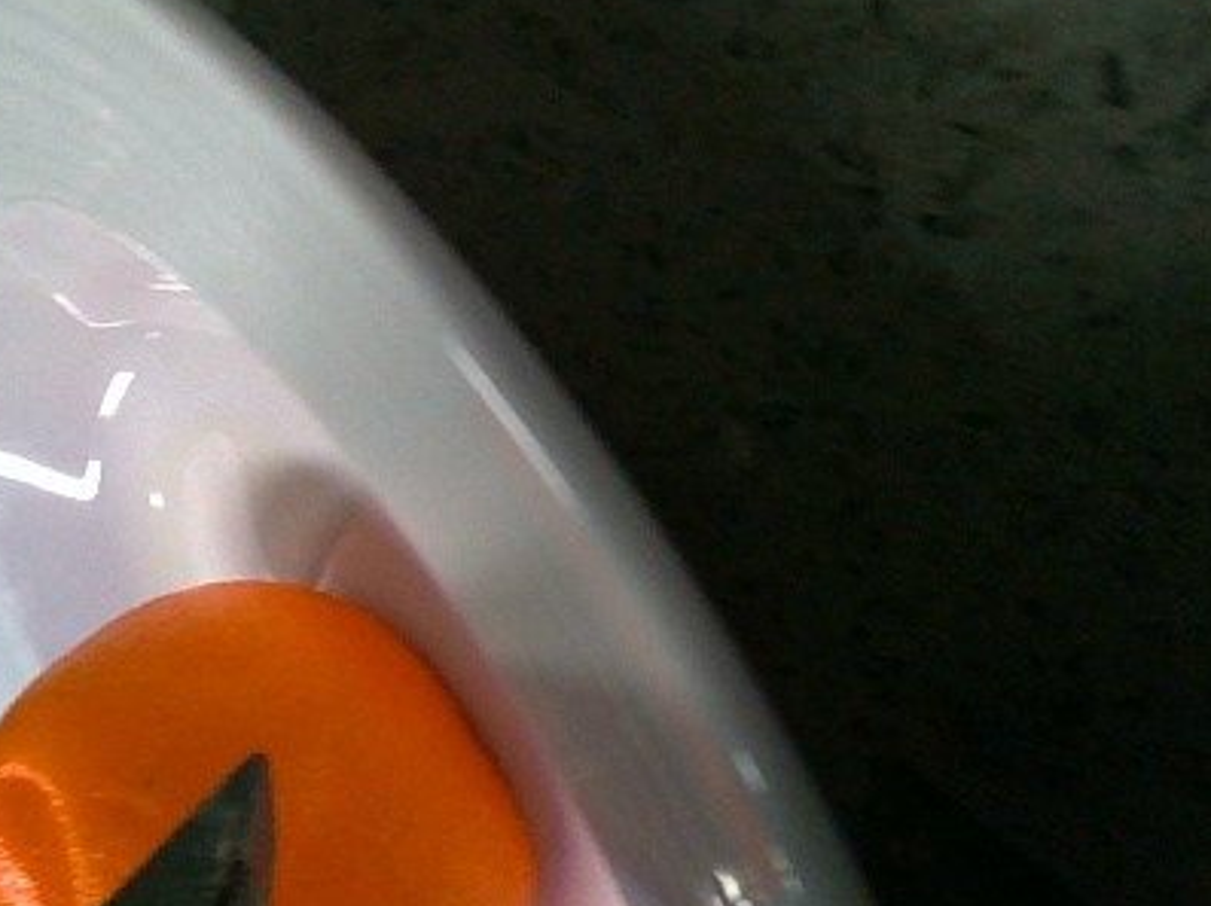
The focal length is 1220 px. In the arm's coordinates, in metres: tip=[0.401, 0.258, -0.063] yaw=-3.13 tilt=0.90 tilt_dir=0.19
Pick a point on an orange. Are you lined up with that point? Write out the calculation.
Orange: at (404, 864)
Spot straight below the gripper: (734, 658)
Error right in the picture ≈ -0.016 m
Error up in the picture ≈ -0.027 m
Picture right, in the arm's axes = (cos(yaw), sin(yaw)) = (cos(-3.13), sin(-3.13)) = (-1.000, -0.012)
Picture up, in the arm's axes = (-sin(yaw), cos(yaw)) = (0.012, -1.000)
Move = error right * picture right + error up * picture up = -0.016 * (-1.000, -0.012) + (-0.027) * (0.012, -1.000) = (0.016, 0.027) m
Target = tip + move = (0.401, 0.258) + (0.016, 0.027) = (0.417, 0.285) m
Length of the move = sqrt(0.016^2 + 0.027^2) = 0.031 m
Lined up (within 0.02 m)? 0.031 >= 0.02, so no
